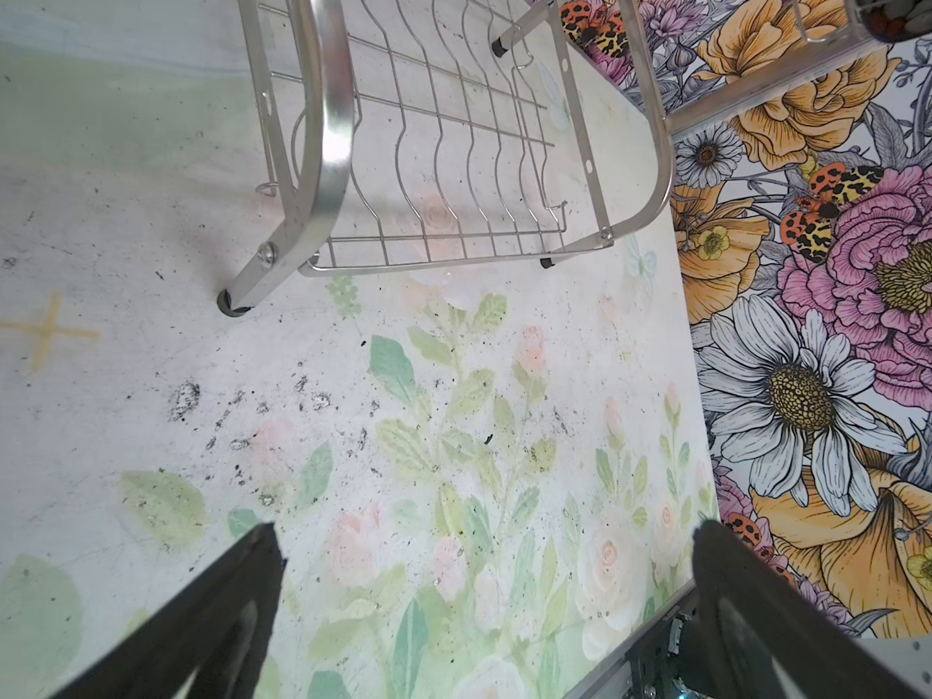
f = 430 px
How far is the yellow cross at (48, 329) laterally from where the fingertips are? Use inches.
Left 7 inches.
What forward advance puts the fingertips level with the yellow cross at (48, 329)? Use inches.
4 inches.
